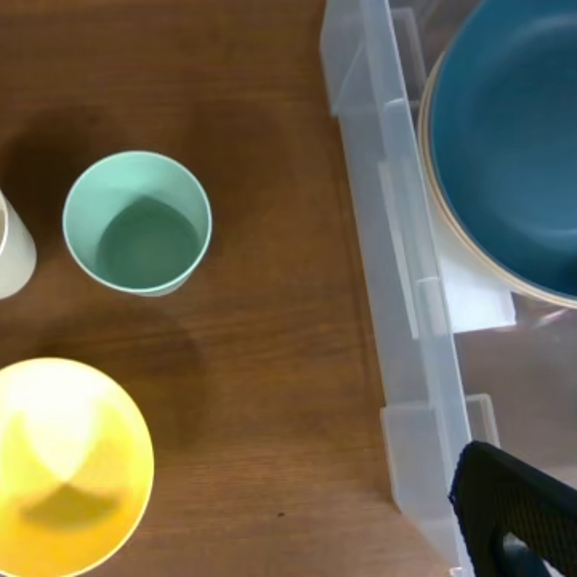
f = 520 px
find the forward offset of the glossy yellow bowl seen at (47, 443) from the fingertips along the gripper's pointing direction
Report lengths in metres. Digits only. 0.184
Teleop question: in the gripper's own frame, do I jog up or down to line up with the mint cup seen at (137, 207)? down
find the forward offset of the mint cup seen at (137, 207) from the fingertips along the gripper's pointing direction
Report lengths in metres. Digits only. 0.262
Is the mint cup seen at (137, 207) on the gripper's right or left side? left
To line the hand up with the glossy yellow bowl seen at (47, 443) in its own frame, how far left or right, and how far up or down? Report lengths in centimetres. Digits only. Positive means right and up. [-10.5, -16.2]
